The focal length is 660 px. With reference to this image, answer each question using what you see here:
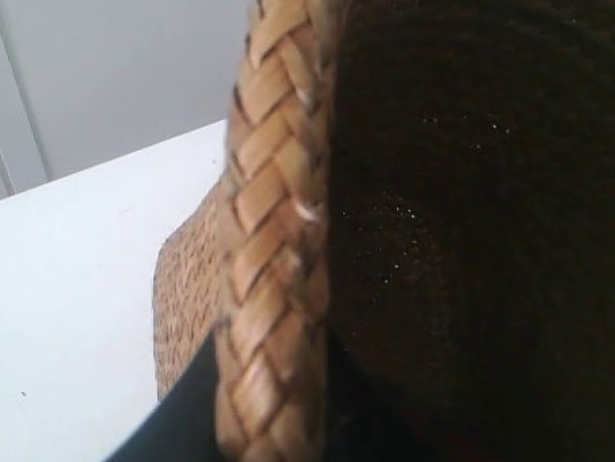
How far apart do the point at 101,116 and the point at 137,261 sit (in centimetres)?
15.5

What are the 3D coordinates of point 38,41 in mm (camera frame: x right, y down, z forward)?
(-220, -155, 522)

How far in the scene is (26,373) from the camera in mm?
463

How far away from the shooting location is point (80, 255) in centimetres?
54.7

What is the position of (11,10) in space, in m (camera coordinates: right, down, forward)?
(-0.229, -0.171, 0.494)

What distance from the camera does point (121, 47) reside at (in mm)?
573

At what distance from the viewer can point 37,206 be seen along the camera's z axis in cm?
58.8

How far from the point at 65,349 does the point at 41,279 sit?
0.255 ft

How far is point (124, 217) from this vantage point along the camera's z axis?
580 mm

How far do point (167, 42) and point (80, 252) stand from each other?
208mm

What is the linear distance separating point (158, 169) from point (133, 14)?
0.483ft

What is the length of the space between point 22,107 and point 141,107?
11.2 cm

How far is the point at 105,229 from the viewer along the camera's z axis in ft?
1.864

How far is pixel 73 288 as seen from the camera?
20.47 inches

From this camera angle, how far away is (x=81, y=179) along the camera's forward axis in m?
0.617

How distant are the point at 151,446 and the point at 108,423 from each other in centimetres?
39.7

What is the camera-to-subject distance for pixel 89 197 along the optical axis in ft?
1.969

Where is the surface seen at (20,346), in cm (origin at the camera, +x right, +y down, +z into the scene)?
(-20.9, 8.4, 47.9)
